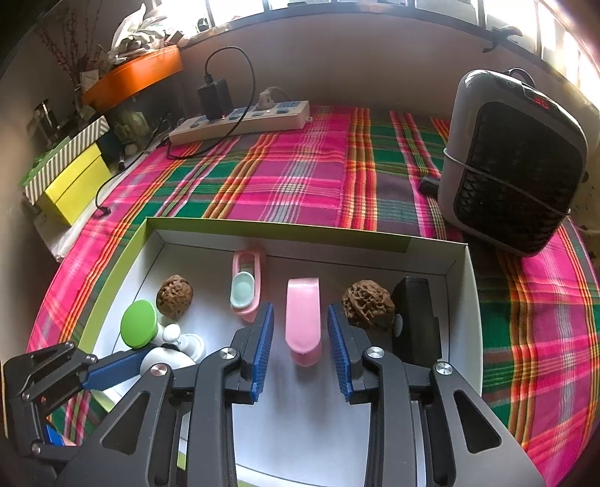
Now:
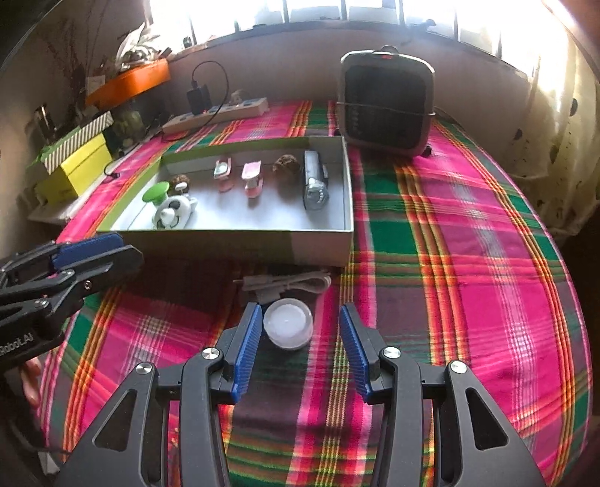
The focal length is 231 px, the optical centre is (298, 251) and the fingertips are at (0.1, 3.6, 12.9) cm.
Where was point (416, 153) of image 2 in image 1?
[532, 254]
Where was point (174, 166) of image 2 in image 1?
[171, 234]
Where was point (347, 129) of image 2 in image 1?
[456, 206]
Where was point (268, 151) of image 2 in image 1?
[328, 246]
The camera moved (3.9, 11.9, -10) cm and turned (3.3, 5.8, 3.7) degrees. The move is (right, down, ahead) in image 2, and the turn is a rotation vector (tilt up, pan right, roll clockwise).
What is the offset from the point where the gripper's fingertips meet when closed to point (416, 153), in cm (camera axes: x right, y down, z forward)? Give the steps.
Same point in image 1: (532, 254)
Lens distortion: too large to triangulate
Depth ≈ 23.9 cm
Right of the camera ≈ 14.5 cm
Down from the camera ≈ -12.1 cm
Offset = (right, down, depth) - fingertips = (14.5, -12.1, 23.9) - (0.1, 3.6, 12.9) = (14.4, -15.7, 11.0) cm
Between the fingers? no
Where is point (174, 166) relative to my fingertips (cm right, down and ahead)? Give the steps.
Same point in image 1: (171, 234)
Lens distortion: too large to triangulate
Depth ≈ 26.7 cm
Right of the camera ≈ -16.8 cm
Down from the camera ≈ -11.5 cm
Offset = (right, down, depth) - fingertips = (-16.8, -11.5, 26.7) - (0.1, 3.6, 12.9) = (-16.9, -15.1, 13.8) cm
Between the fingers? no
